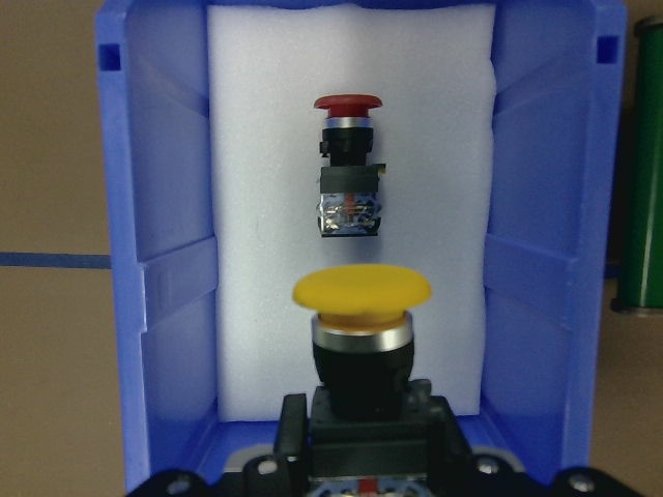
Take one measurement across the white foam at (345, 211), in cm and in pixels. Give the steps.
True size ≈ 16.9 cm
Edges: (215, 213), (487, 209)
Size in pixels = √((487 − 215)² + (213 − 209)²) = 272 px
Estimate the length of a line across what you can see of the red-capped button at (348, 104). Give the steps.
True size ≈ 3.7 cm
Edges: (314, 106), (381, 104)
Size in pixels = √((381 − 314)² + (106 − 104)²) = 67 px
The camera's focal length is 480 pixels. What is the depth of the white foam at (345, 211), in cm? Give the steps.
Distance = focal length × true size / size in pixels = 480 × 16.9 / 272 = 29.8 cm
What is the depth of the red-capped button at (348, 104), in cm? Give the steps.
Distance = focal length × true size / size in pixels = 480 × 3.7 / 67 = 26.5 cm
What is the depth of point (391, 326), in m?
0.128
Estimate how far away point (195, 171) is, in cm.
26.9
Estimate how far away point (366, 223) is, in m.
0.272
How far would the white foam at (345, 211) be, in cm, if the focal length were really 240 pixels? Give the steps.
Distance = focal length × true size / size in pixels = 240 × 16.9 / 272 = 14.9 cm
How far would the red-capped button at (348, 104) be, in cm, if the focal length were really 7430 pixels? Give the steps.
Distance = focal length × true size / size in pixels = 7430 × 3.7 / 67 = 410.3 cm
